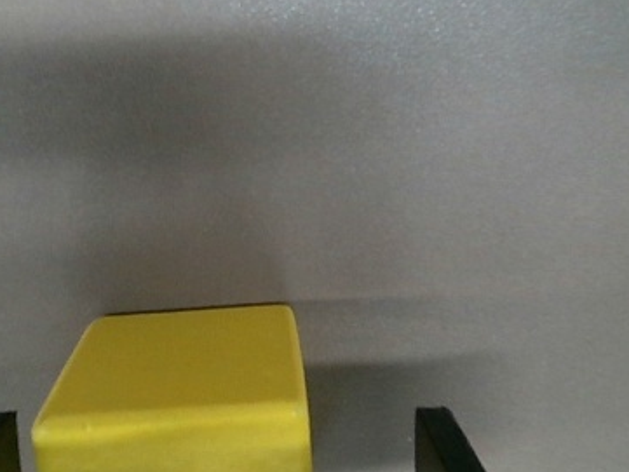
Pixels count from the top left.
### depth of pixel column 356, row 371
[centimetres] Use a full sentence.
The distance between the lens and pixel column 356, row 371 is 17.1 centimeters.

### Find the block and give the pixel. Not visible? Then just say N/A.
column 173, row 455

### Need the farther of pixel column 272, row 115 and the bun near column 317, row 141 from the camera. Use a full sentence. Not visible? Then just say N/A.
N/A

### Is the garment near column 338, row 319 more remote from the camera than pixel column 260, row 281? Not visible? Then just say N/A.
N/A

